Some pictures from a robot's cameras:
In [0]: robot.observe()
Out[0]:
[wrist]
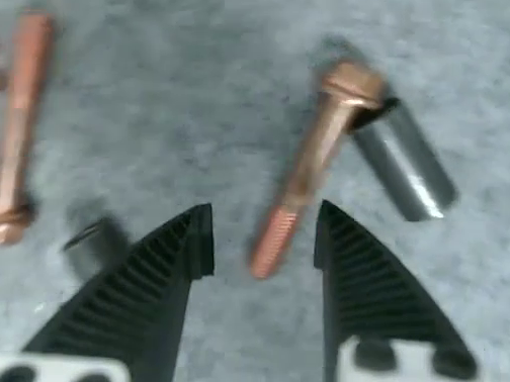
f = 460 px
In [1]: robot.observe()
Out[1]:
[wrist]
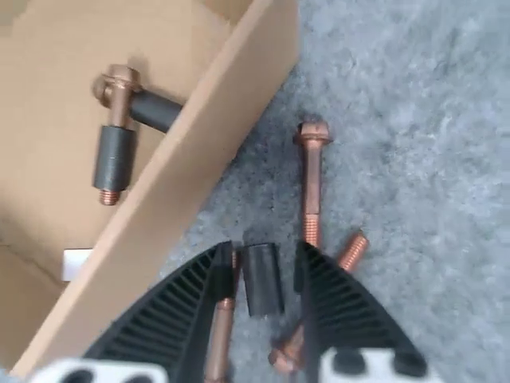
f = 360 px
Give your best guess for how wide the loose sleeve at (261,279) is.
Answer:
2 centimetres
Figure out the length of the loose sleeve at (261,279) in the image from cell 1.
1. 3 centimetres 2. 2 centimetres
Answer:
1. 3 centimetres
